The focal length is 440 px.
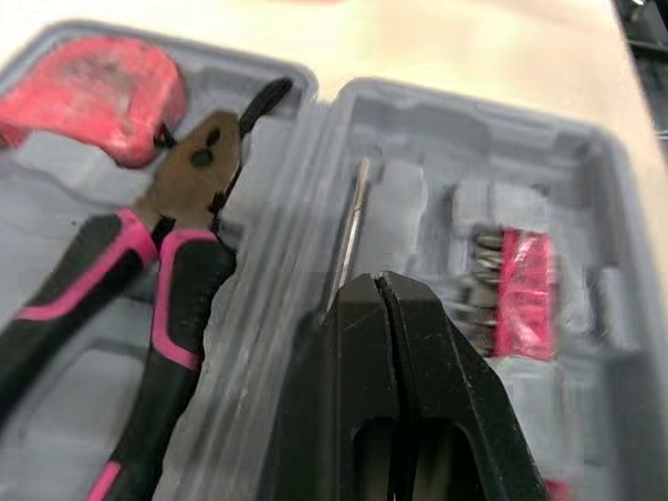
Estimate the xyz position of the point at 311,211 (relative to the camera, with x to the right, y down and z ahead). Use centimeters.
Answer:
(-0.8, -1.3, 14.9)

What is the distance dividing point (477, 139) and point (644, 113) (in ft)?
0.397

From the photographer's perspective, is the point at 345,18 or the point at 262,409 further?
the point at 345,18

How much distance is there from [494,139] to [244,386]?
14.1 centimetres

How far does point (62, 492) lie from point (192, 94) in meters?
0.148

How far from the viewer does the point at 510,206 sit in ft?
0.517

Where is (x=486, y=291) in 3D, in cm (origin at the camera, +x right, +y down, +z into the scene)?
(5.0, 1.3, 14.4)

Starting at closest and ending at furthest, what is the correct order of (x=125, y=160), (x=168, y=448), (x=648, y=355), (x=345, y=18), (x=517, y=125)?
(x=168, y=448), (x=648, y=355), (x=125, y=160), (x=517, y=125), (x=345, y=18)

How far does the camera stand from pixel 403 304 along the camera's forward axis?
0.076 metres

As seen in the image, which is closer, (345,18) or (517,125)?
(517,125)

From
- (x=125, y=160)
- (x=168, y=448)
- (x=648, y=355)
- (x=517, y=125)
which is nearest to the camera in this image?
(x=168, y=448)

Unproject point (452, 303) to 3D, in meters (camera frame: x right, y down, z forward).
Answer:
(0.039, 0.017, 0.144)

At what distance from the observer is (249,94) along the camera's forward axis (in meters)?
0.185

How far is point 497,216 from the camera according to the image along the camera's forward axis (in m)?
0.155

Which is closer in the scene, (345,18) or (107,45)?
(107,45)

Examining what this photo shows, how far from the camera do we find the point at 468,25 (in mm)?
256

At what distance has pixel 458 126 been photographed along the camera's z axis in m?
0.183

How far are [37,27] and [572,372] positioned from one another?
27.7 cm

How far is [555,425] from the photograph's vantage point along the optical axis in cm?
11.8

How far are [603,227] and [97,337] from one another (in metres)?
0.178

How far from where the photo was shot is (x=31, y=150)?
0.154 m

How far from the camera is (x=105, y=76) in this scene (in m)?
0.168

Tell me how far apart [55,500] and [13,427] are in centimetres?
2.3
